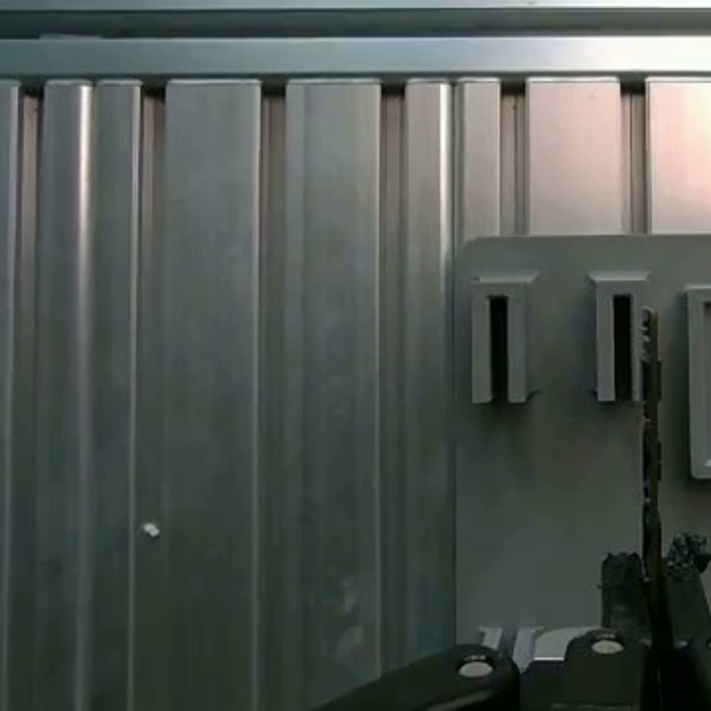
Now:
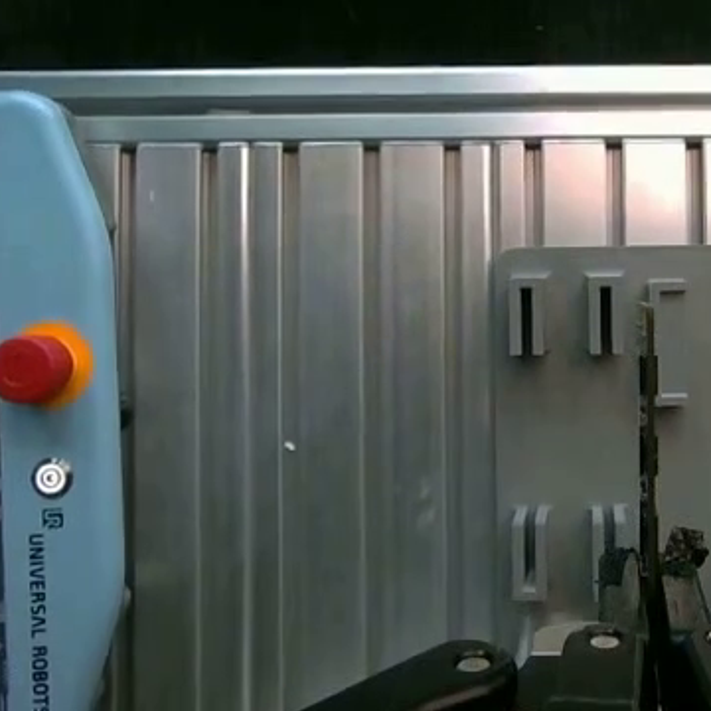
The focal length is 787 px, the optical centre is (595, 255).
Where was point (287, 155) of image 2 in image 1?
[149, 98]
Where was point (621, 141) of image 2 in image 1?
[643, 80]
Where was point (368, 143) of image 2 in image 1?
[269, 81]
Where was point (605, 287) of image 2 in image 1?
[621, 296]
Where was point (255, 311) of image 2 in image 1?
[98, 328]
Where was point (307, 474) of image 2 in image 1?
[171, 572]
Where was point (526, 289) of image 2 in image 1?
[498, 299]
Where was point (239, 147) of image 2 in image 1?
[77, 86]
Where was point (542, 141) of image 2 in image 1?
[526, 79]
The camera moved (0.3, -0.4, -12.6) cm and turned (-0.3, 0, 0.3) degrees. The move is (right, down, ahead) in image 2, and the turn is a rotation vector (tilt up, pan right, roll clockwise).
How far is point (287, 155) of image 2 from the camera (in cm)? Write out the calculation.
Same point in image 1: (149, 98)
Lens distortion: small
With the camera's turn undone = (149, 98) rotated by (0.3, 0, -0.3) degrees = (148, 96)
Shift in x = 148 - 287 = -139 px
Pixels from centre = 148 - 595 = -447 px
Depth = (focal length · move right - pixels from centre · move ahead) / shift = (787 · 0.3 - (-447) · (-12.6)) / (-139) = (236.1 - 5632.2) / (-139) = -5396.1 / (-139) = 38.8 cm
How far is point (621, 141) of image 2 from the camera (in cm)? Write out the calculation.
Same point in image 1: (643, 80)
Lens distortion: small
With the camera's turn undone = (643, 80) rotated by (0.3, 0, -0.3) degrees = (642, 75)
Shift in y = 75 - 141 = -66 px
Pixels from centre = 75 - 255 = -180 px
Depth = (focal length · move down - pixels from centre · move ahead) / shift = (787 · (-0.4) - (-180) · (-12.6)) / (-66) = (-314.8 - 2268) / (-66) = -2582.8 / (-66) = 39.1 cm
